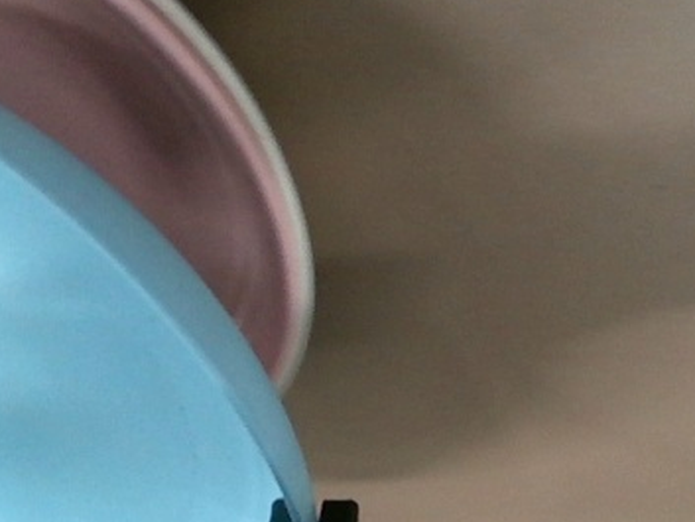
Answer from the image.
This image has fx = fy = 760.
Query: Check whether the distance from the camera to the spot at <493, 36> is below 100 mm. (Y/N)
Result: N
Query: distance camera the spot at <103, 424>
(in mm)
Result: Looks like 195 mm.
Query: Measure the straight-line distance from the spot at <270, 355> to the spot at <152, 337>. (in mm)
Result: Best guess: 43 mm.
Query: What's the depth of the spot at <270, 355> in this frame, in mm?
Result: Maybe 203 mm.
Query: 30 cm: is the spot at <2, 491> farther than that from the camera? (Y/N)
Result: N
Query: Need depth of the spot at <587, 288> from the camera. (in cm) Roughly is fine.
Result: Depth: 21 cm.
